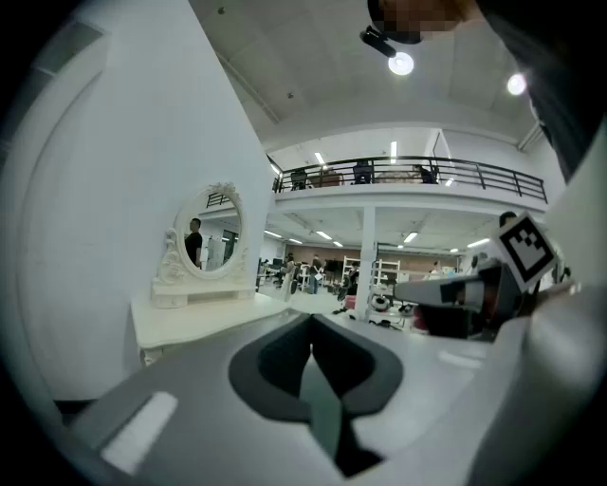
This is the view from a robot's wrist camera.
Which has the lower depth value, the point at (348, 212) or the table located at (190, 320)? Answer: The table located at (190, 320)
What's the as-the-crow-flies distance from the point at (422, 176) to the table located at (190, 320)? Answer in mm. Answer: 4164 mm
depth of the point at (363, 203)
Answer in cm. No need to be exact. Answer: 272 cm
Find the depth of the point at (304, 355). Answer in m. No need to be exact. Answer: 0.09 m
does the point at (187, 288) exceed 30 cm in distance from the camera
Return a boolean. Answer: True
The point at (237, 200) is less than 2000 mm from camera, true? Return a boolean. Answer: True
